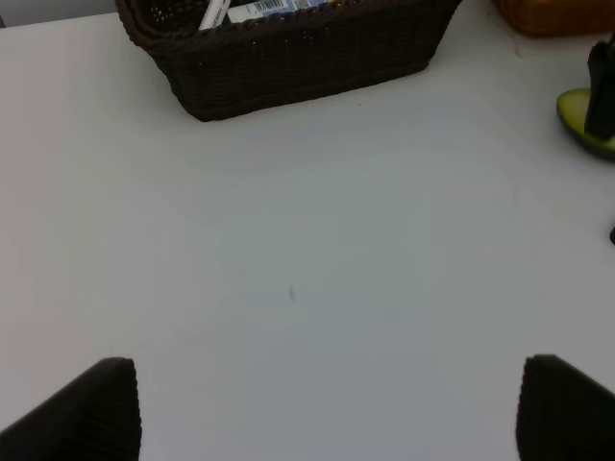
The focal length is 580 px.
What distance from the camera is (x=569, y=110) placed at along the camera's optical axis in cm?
47.9

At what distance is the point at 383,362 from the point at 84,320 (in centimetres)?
20.1

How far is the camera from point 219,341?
383mm

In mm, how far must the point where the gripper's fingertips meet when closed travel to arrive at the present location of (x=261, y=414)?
248

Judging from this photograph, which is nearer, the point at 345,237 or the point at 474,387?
the point at 474,387

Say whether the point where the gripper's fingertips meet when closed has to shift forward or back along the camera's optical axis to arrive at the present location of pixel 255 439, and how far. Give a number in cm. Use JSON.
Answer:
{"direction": "forward", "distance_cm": 22.4}

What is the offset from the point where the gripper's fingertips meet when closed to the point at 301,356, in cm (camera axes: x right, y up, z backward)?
(-1.1, -4.9, -25.3)

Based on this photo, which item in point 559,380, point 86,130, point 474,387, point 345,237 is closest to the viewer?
point 559,380

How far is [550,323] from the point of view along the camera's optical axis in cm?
39.1

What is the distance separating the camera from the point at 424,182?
18.13 inches

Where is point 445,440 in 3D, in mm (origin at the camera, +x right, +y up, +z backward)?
(78, -122, -346)

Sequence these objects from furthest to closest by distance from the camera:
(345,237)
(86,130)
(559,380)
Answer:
1. (86,130)
2. (345,237)
3. (559,380)

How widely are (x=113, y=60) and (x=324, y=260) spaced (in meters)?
0.293

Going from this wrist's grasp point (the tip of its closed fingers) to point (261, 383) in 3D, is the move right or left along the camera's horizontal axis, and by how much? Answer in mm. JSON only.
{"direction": "left", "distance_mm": 35}

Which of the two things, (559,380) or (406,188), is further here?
(406,188)

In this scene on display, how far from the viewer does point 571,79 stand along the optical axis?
1.740 ft

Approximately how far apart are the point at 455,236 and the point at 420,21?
0.589 feet

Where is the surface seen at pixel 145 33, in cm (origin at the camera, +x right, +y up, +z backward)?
(-12.3, 14.8, -43.2)

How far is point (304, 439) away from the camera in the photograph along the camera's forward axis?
1.139 feet

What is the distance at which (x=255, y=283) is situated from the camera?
408mm

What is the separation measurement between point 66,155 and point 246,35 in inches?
7.09

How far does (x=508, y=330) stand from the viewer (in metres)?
0.387

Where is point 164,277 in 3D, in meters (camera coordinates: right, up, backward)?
(-0.104, -0.030, -0.412)

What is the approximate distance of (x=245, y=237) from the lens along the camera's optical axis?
1.412ft

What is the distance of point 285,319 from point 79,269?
0.500ft

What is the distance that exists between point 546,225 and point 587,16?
0.235 m

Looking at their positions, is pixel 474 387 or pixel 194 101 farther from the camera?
pixel 194 101
